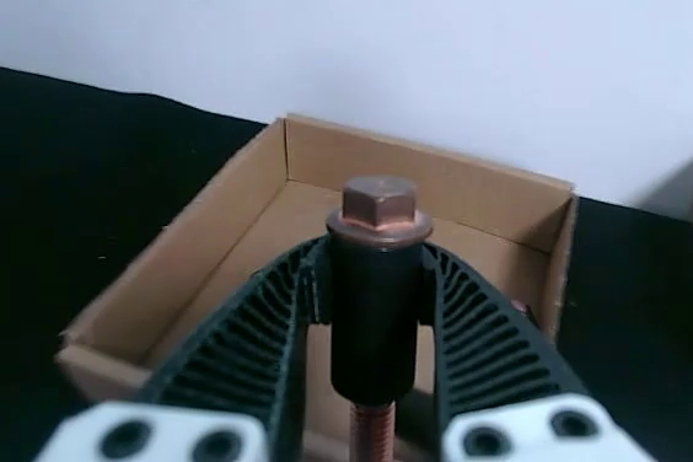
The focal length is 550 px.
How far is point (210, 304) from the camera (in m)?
0.248
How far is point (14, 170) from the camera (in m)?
0.326
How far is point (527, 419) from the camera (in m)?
0.075
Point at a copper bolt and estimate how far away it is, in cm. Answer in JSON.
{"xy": [372, 424], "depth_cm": 12.9}
